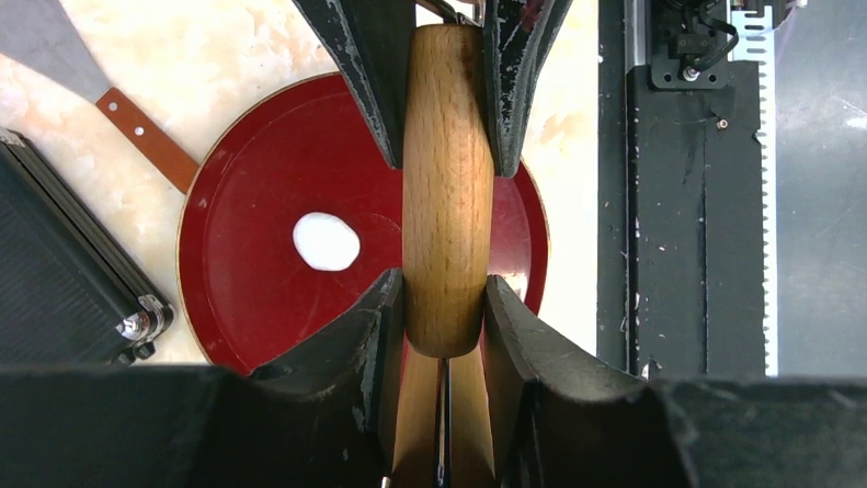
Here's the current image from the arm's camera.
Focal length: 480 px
Hand placement for shoving the dough located at (327, 241) away from the gripper: left or right side of it, from the camera's view? right
If the round red plate located at (255, 322) slid sideways at a constant speed, which way, left or right, would get it out of the photo later? right
